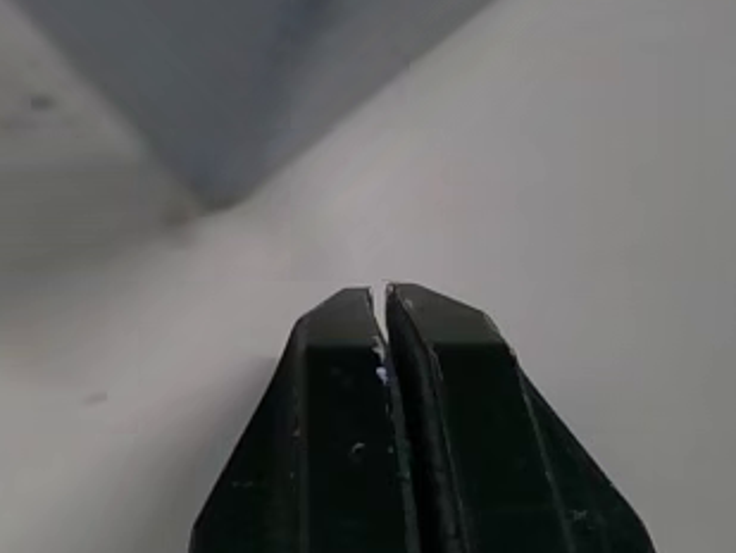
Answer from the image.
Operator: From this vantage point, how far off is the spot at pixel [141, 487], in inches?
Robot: 4.0
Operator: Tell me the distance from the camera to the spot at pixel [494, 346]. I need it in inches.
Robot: 3.1
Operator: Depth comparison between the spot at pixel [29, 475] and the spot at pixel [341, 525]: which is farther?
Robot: spot at pixel [29, 475]
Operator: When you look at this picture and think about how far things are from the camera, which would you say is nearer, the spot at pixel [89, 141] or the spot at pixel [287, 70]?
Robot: spot at pixel [287, 70]
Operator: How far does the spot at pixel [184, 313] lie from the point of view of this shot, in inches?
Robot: 4.3
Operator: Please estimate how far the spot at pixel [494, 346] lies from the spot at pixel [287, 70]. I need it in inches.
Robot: 1.2
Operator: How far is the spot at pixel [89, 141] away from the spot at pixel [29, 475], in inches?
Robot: 1.6
